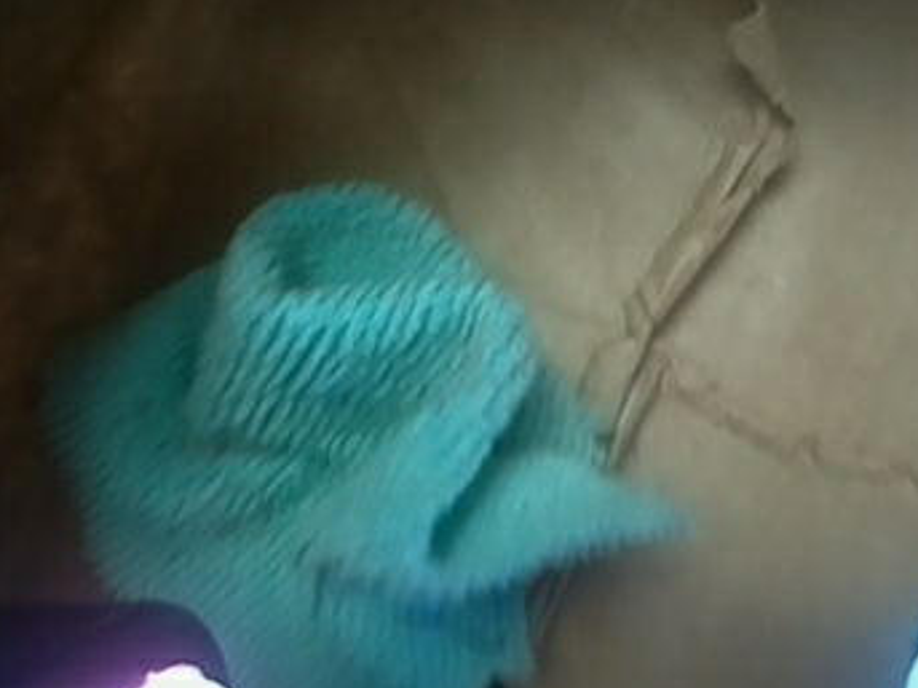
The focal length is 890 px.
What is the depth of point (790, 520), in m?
0.134
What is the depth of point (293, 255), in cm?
11.9
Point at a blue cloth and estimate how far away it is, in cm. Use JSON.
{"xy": [341, 472], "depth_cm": 11.6}
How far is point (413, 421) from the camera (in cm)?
11.3
